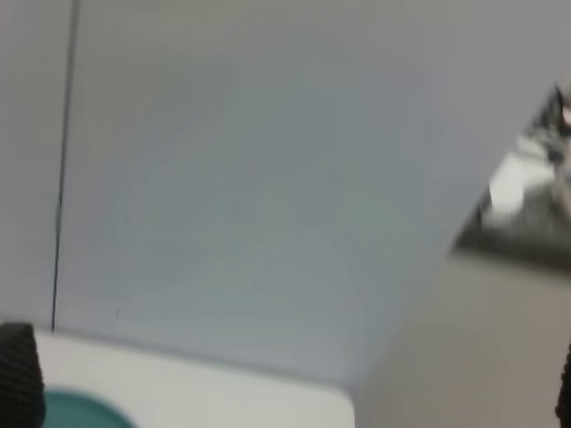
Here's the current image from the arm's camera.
How much more distant from the viewpoint is the surface at column 534, row 199 than the surface at column 142, row 192? Tell me briefly.
Just about 0.490 m.
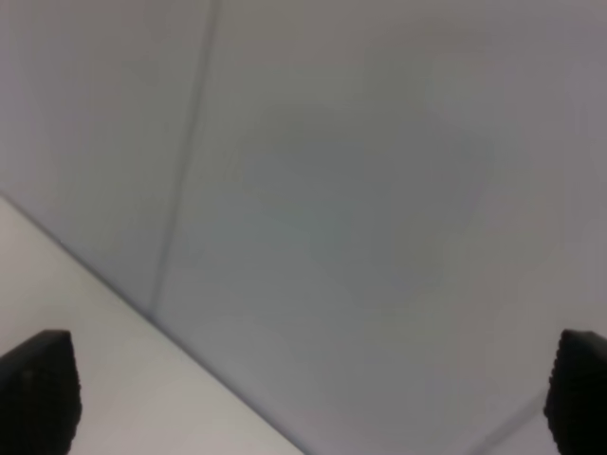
How much more distant from the viewpoint is the surface at column 213, row 416 than the surface at column 559, row 100? Tell me briefly.
Just about 0.329 m.
